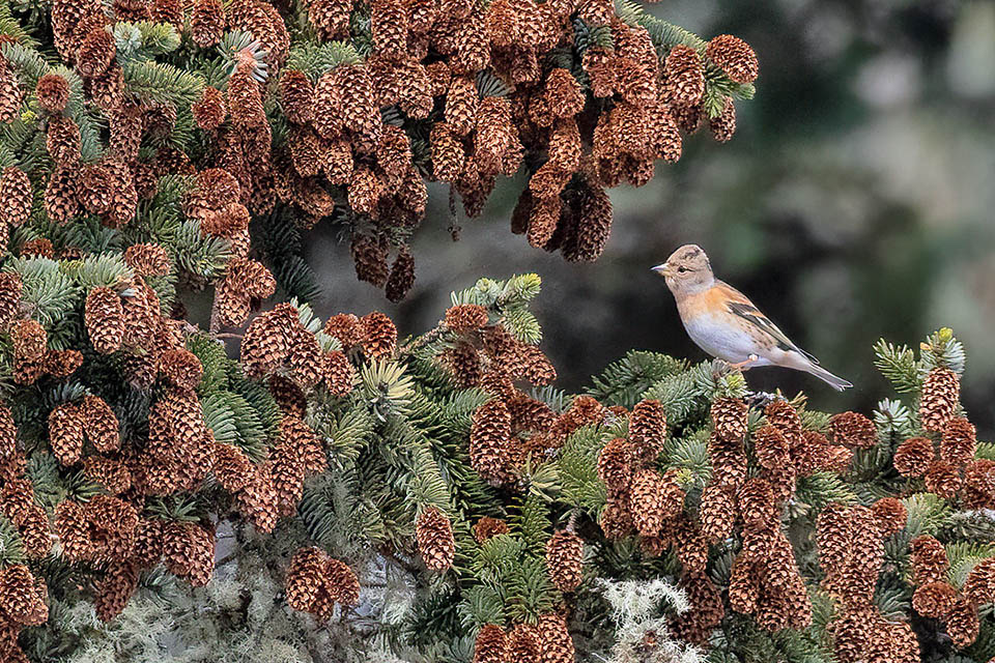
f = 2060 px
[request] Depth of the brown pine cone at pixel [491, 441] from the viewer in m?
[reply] ~1.25 m
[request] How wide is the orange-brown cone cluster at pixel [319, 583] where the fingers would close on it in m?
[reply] ~0.04 m
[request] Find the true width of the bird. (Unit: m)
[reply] ~0.05 m
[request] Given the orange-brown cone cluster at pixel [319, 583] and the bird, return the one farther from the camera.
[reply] The bird
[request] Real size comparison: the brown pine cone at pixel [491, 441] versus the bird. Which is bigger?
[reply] The bird
